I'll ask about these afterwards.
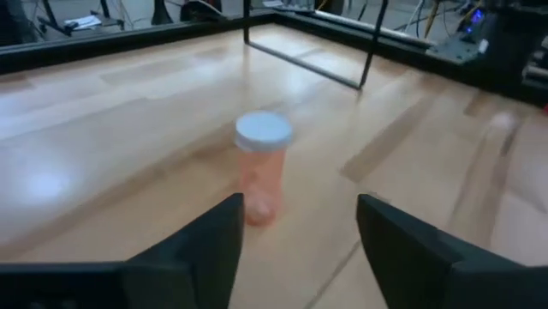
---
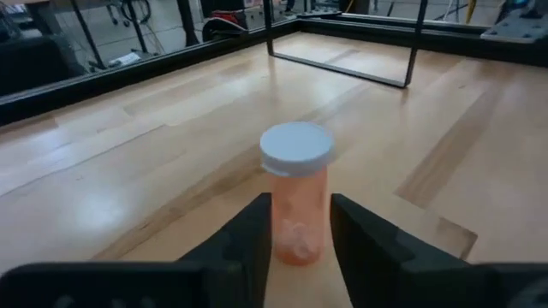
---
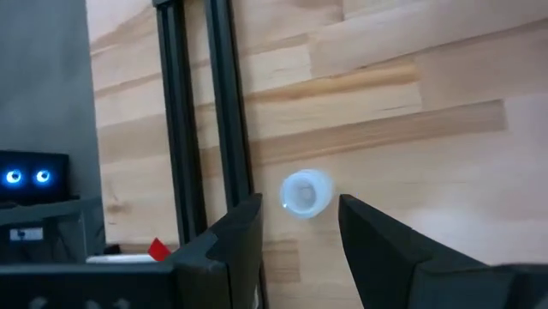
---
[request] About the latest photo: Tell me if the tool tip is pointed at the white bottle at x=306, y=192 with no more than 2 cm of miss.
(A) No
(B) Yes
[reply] A
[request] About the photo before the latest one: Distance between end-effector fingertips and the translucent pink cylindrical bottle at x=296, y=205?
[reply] 1.2 cm
